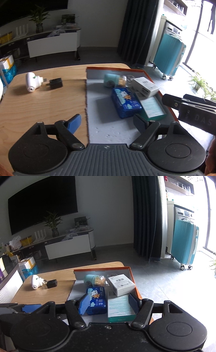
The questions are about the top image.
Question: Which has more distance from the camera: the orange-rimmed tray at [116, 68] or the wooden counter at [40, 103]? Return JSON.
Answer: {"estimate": "orange-rimmed tray"}

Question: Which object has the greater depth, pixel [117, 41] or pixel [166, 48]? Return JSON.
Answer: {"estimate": "pixel [117, 41]"}

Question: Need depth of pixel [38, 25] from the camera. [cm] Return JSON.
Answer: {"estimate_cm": 75.5}

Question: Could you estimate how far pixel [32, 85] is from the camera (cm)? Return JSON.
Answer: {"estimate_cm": 23.6}

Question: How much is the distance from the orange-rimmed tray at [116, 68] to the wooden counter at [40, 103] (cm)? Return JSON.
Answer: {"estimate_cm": 25.7}

